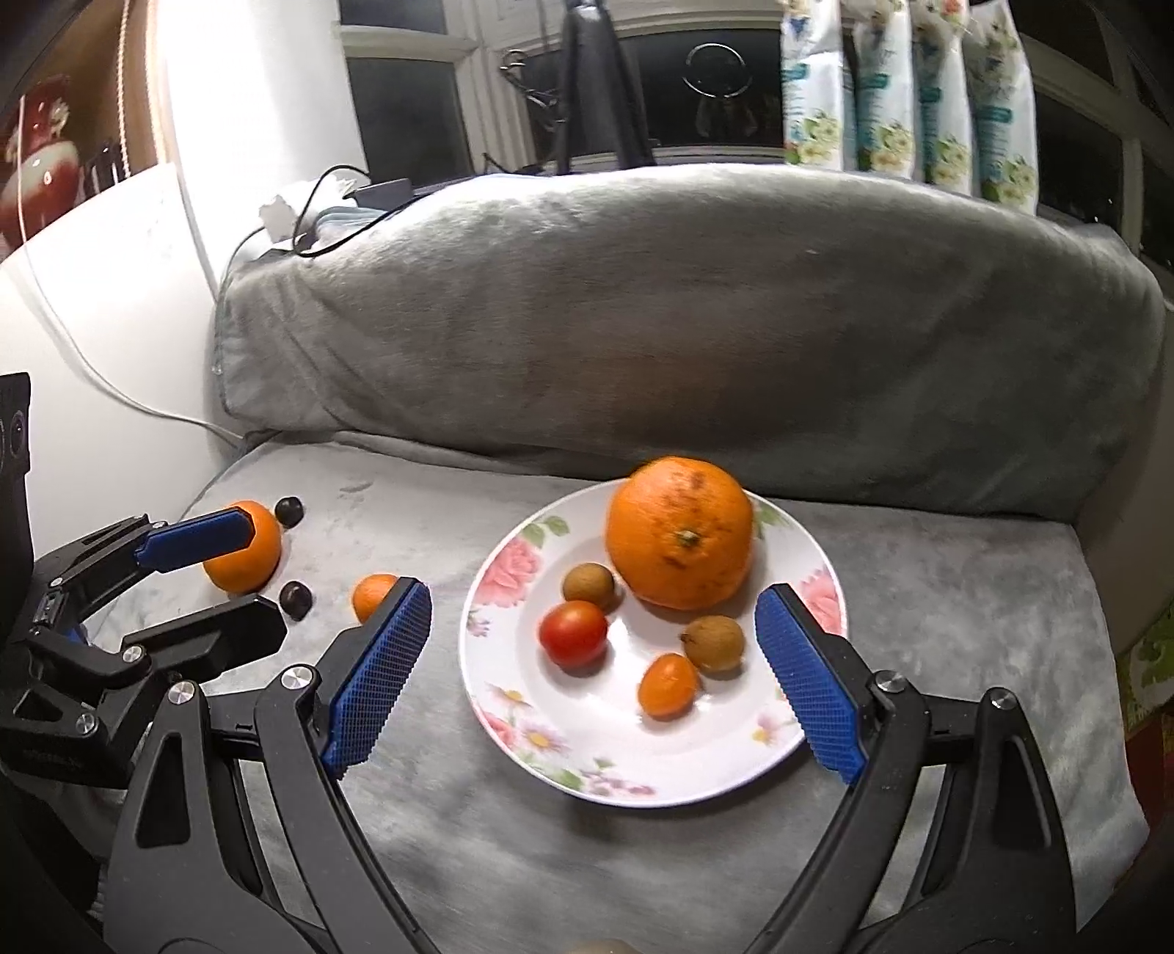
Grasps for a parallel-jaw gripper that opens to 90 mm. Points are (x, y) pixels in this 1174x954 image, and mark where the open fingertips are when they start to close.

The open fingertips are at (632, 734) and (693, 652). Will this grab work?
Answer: Yes

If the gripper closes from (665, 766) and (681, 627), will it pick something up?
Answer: No

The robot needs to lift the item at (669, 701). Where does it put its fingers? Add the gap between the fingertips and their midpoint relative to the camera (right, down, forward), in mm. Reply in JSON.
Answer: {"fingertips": [[630, 669], [707, 718]], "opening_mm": 44, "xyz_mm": [35, 103, 181]}

